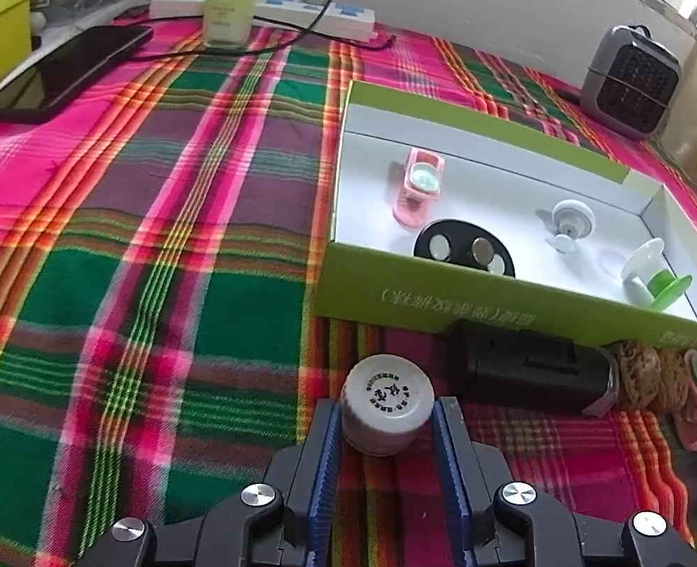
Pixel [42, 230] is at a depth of 6.2 inches.
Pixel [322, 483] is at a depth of 3.3 inches.
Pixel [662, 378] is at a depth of 5.7 inches.
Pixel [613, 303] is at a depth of 5.6 inches.
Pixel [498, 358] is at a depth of 5.4 inches.
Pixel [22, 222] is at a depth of 6.2 inches.
